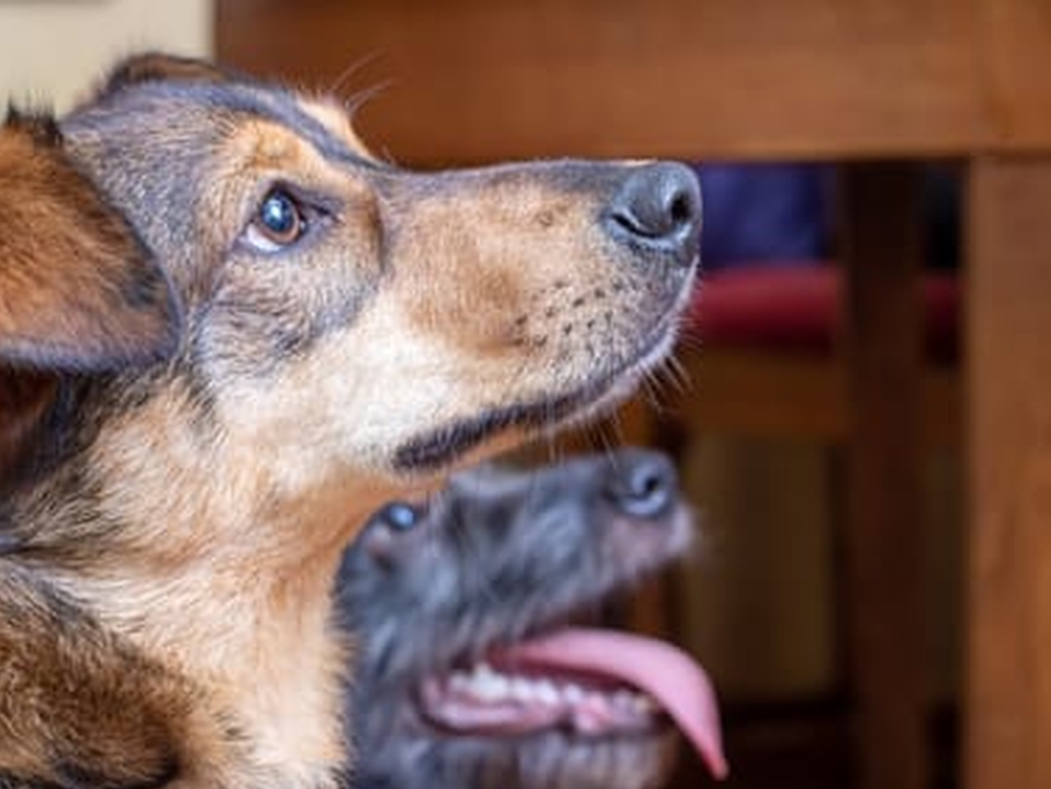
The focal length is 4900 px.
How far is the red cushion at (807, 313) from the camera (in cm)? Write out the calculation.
Edge pixels: (693, 301), (960, 320)
Real size: about 10.6 cm
Apparent size = sqrt((960 - 693)^2 + (320 - 301)^2) = 268 px
Distance = focal length * real size / apparent size = 4900 * 10.6 / 268 = 193.8 cm
